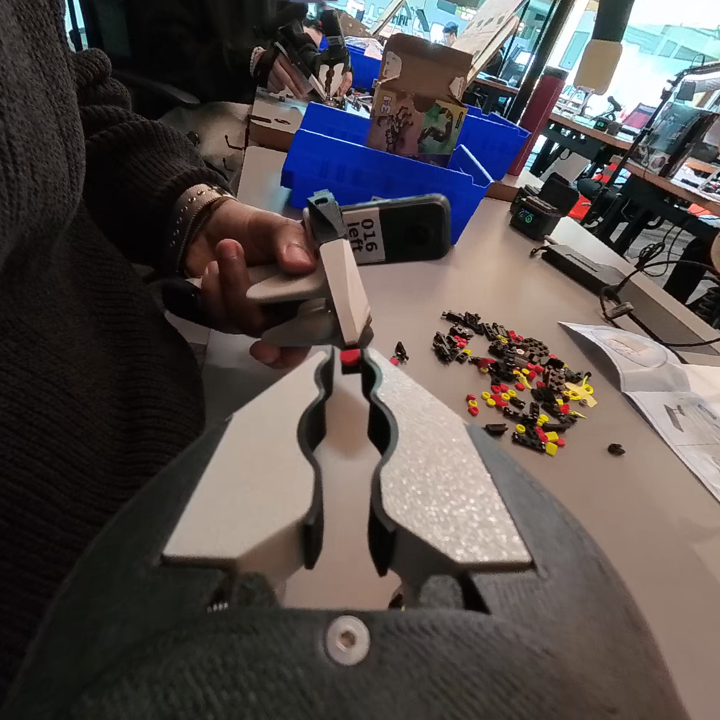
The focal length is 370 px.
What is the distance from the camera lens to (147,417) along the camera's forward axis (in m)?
0.196

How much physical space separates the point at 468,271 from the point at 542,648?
55.4cm

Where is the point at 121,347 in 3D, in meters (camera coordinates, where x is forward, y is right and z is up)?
(0.213, -0.139, 0.007)

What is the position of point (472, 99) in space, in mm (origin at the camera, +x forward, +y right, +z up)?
(4066, 1148, 2667)

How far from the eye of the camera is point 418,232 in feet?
0.920

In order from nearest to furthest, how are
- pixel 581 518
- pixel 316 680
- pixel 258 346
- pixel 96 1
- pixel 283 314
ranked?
pixel 316 680 < pixel 258 346 < pixel 283 314 < pixel 581 518 < pixel 96 1

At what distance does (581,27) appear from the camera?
5255 mm

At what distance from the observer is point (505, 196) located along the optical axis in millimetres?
909

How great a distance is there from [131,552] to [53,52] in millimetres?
223

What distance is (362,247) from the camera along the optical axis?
29.4cm

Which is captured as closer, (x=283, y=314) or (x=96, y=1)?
(x=283, y=314)

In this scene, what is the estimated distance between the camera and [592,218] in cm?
257.2

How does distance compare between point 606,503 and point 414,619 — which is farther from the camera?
point 606,503

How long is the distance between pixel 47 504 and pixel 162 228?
21.6 cm

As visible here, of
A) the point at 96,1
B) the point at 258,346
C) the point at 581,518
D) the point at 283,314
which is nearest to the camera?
the point at 258,346

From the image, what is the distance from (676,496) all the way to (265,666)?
397mm

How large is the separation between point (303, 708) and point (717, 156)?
2.481 m

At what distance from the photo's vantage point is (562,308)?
0.543 m

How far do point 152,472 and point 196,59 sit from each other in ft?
3.529

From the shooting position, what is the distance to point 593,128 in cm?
231.3

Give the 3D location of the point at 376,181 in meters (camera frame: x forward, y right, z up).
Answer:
(0.542, 0.021, 0.249)

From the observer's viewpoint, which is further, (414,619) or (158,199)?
(158,199)

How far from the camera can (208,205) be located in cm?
27.2
